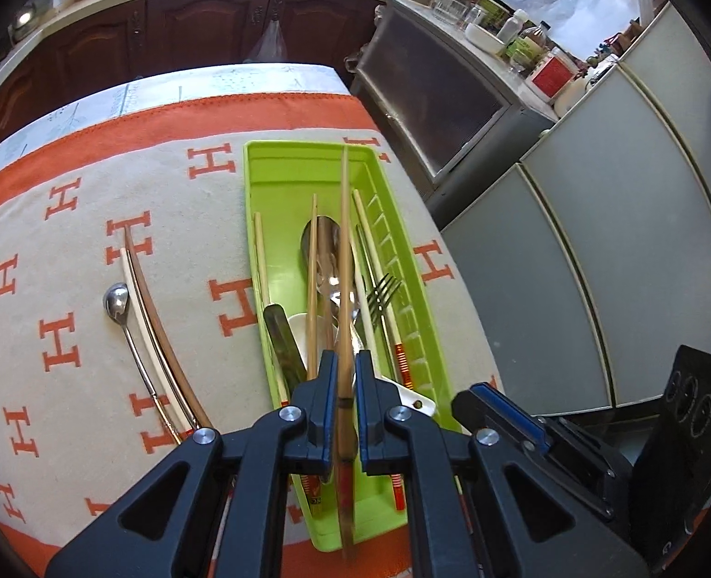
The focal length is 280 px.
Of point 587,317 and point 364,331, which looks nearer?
point 364,331

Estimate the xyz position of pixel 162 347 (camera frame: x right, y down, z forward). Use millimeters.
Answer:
(-137, 43, 165)

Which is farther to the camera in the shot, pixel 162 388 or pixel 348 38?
pixel 348 38

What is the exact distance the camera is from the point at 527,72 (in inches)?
18.62

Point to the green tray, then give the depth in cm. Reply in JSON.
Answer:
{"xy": [282, 161], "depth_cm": 22.3}

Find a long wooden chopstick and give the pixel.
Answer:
[344,248]

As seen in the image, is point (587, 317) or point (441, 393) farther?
point (587, 317)

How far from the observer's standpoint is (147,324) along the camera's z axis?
0.17 metres

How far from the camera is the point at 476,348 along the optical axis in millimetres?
260

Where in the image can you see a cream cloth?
(80, 248)

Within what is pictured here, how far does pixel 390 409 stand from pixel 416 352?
0.439 feet

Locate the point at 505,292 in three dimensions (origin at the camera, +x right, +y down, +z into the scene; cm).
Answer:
(34.6, 0.9, 59.0)

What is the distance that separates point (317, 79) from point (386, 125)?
0.50 meters

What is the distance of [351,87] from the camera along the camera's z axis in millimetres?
869

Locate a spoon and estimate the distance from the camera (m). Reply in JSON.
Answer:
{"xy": [118, 305], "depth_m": 0.159}

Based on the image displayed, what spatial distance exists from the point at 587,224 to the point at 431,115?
1.521 ft

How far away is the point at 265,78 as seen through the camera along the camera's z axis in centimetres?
30.6

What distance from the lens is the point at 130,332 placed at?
15.9 centimetres

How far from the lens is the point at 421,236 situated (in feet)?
0.92

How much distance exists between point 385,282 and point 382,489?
0.563 ft

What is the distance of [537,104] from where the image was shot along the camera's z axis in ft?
1.40
